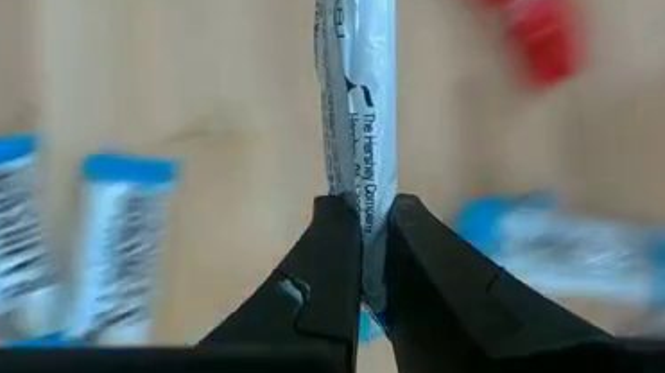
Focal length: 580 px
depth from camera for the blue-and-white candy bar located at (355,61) 4 inches
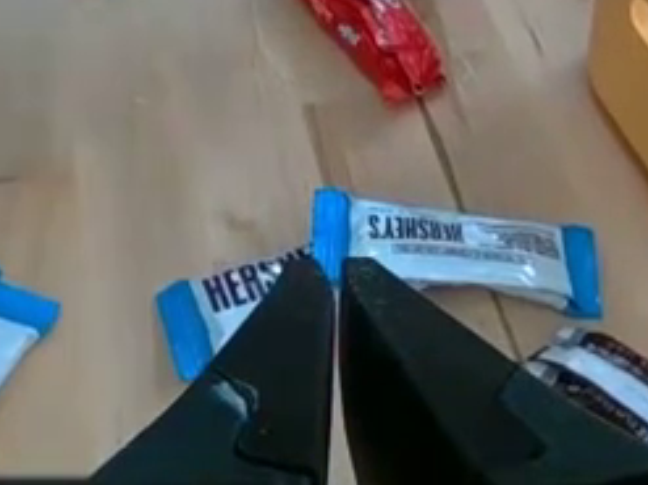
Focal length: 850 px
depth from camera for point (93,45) 13 inches
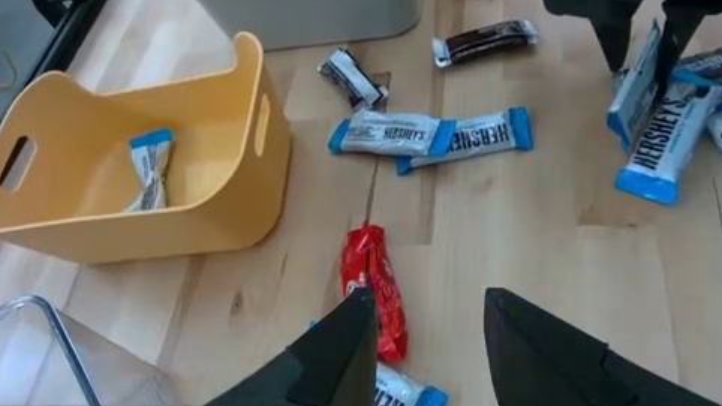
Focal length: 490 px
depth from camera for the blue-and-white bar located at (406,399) 10 inches
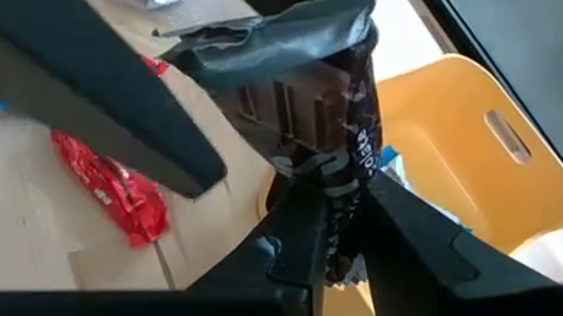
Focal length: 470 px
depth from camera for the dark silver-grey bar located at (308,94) 3 inches
